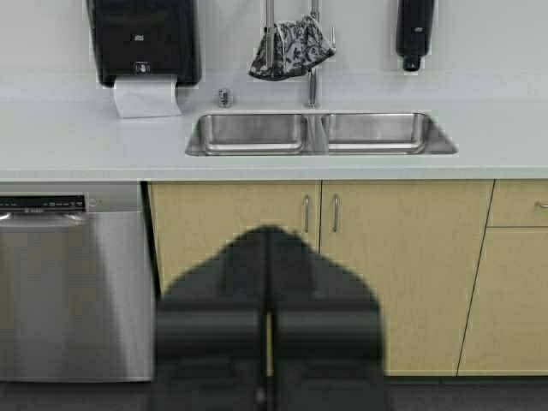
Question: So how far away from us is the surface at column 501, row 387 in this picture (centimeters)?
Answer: about 176.3 cm

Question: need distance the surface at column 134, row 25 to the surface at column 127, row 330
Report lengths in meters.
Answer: about 0.861 m

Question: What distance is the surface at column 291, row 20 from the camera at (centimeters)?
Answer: about 173.8 cm

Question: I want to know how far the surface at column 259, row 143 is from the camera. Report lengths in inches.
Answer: about 71.0 in

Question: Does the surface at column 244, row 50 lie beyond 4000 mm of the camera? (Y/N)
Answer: N

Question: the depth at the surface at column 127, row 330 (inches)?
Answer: about 63.9 in

